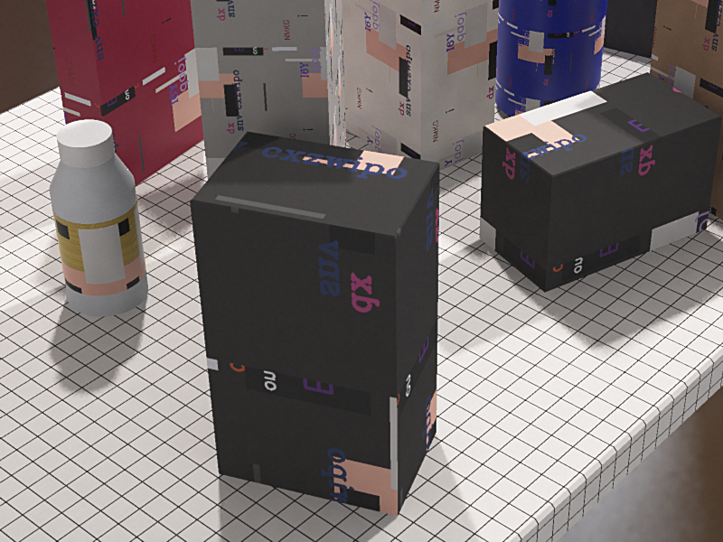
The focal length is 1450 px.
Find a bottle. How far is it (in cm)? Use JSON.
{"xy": [97, 222], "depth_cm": 80.0}
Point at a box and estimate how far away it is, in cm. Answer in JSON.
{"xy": [321, 316], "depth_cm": 64.5}
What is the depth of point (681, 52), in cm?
87.9
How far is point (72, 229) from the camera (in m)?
0.80
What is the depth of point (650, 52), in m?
1.08
